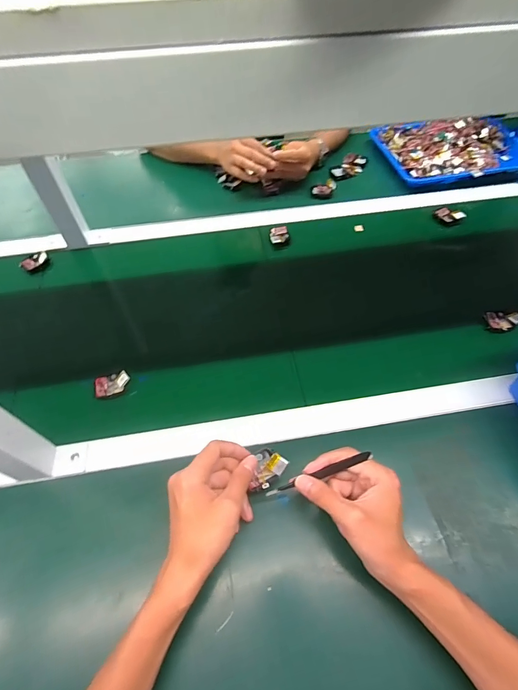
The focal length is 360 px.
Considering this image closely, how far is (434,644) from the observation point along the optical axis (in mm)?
340

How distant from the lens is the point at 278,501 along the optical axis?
420 millimetres

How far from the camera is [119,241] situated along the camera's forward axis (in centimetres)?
71.3

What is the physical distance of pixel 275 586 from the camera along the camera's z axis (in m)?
0.38

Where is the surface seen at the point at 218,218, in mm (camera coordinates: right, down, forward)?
(-83, -260, 735)

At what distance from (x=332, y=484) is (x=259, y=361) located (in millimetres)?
207

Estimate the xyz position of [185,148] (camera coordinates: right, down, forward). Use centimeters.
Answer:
(-16.6, -44.2, 80.8)

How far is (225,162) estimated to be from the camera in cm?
76.1

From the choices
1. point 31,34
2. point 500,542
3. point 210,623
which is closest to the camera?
point 31,34

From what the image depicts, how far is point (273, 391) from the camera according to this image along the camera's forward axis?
523 mm

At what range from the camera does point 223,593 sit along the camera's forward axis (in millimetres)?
377

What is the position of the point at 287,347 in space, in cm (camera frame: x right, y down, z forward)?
(7.6, 0.6, 96.0)

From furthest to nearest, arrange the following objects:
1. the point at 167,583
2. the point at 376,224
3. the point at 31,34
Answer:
the point at 376,224 → the point at 167,583 → the point at 31,34

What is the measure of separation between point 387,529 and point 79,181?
0.84 meters

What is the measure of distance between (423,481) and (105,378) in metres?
0.45

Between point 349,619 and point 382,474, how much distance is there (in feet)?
0.48

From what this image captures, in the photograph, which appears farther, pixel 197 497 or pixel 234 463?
pixel 234 463

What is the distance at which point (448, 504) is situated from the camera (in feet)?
1.39

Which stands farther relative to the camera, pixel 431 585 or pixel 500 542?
pixel 500 542

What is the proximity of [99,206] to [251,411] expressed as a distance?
0.59 metres

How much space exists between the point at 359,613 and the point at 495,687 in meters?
0.12

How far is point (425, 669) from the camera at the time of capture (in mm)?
331
